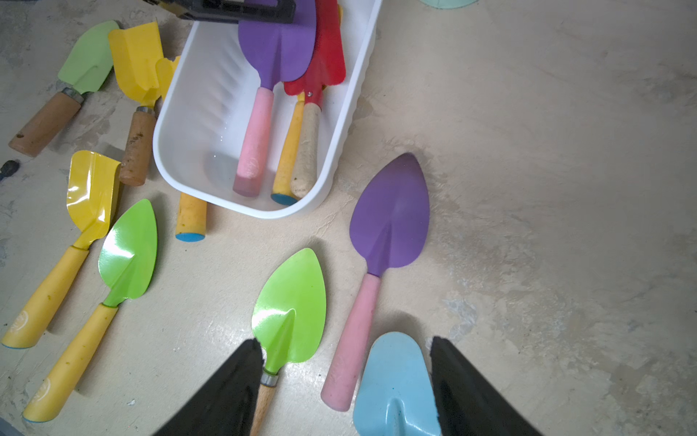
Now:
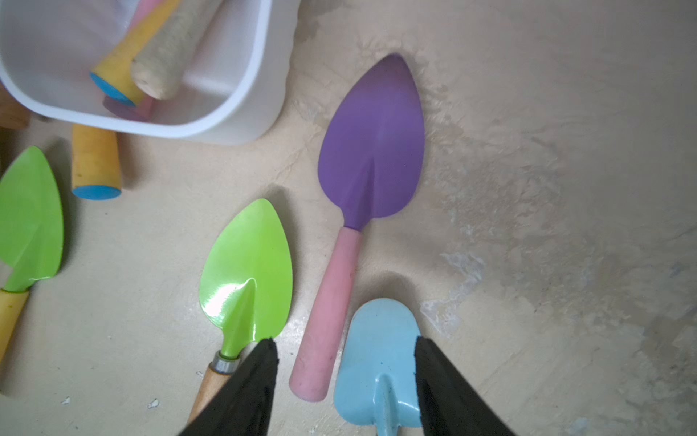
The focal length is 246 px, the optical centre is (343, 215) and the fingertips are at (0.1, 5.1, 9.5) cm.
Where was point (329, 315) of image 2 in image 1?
[354, 342]
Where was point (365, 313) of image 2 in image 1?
[381, 343]
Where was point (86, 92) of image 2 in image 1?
[198, 172]
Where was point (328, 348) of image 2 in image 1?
[353, 368]
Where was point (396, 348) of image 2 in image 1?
[405, 375]
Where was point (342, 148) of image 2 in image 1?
[368, 214]
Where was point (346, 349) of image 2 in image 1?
[365, 373]
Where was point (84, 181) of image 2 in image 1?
[185, 229]
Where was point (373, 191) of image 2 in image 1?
[390, 247]
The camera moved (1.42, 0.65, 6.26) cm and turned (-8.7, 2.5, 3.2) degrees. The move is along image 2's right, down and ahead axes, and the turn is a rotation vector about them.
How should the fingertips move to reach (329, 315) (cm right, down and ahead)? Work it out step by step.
In image 1: (354, 342)
Lens distortion: small
Without the rotation = (354, 342) rotated by (8.7, -2.5, -3.2) degrees = (349, 297)
Disparity in x = 349 − 329 = 20 px
Pixels from centre = 349 − 343 = 6 px
Depth = (focal length × move right − pixels from centre × move ahead) / disparity = (246 × 1.42 − 6 × 6.26) / 20 = (349.32 − 37.56) / 20 = 311.76 / 20 = 15.6 cm
Right of the camera ≈ -0.9 cm
Down from the camera ≈ 5.9 cm
From the fingertips = (right, down, depth) − fingertips = (-0.9, 5.9, 15.6) − (0.1, 5.1, 9.5) = (-1.0, 0.8, 6.1) cm
Between the fingers? no
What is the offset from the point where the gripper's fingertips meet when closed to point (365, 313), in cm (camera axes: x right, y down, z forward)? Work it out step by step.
In image 1: (381, 343)
Lens distortion: small, but non-square pixels can throw off triangulation
Depth by eye ≈ 16.8 cm
Right of the camera ≈ 1.4 cm
Down from the camera ≈ 6.2 cm
From the fingertips = (right, down, depth) − fingertips = (1.4, 6.2, 16.8) − (0.1, 5.1, 9.5) = (1.3, 1.1, 7.3) cm
Between the fingers? no
